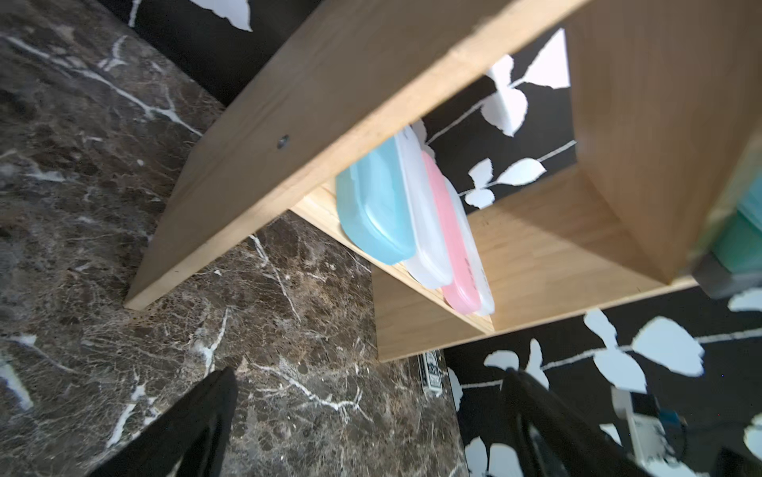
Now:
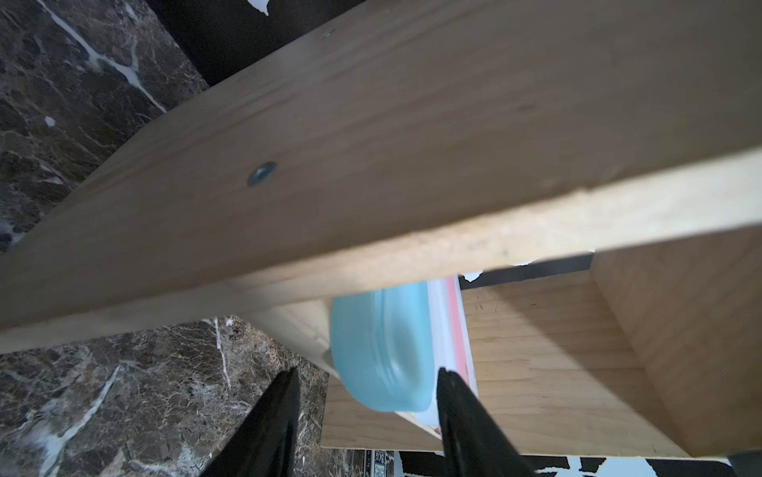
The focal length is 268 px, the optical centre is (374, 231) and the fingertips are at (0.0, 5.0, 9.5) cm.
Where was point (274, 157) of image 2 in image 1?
[286, 132]
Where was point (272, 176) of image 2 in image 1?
[289, 140]
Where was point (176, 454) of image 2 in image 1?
[277, 361]
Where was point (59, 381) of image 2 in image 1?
[199, 318]
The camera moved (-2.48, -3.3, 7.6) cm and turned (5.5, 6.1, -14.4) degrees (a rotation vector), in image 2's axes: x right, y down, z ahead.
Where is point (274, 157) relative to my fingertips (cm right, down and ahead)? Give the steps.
Same point in image 1: (286, 132)
Lens distortion: small, but non-square pixels can throw off triangulation
Depth ~ 8.4 cm
Right of the camera = (x - centre x) * depth / focal length = (274 - 374) * 8.4 / 268 = -3.1 cm
Down from the camera = (y - centre y) * depth / focal length = (157 - 231) * 8.4 / 268 = -2.3 cm
From the fingertips = (right, down, depth) - fingertips = (-3.1, -2.3, 8.4) - (0.0, 5.0, 9.5) = (-3.1, -7.3, -1.1) cm
Is that point where the fingertips would close? no
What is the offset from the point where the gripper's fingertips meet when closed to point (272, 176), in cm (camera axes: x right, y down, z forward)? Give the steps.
Same point in image 1: (289, 140)
Lens distortion: small, but non-square pixels can throw off triangulation
Depth ~ 7.7 cm
Right of the camera = (x - centre x) * depth / focal length = (272 - 374) * 7.7 / 268 = -2.9 cm
Down from the camera = (y - centre y) * depth / focal length = (176 - 231) * 7.7 / 268 = -1.6 cm
From the fingertips = (right, down, depth) - fingertips = (-2.9, -1.6, 7.7) - (0.0, 5.0, 9.5) = (-2.9, -6.6, -1.8) cm
Is that point where the fingertips would close? no
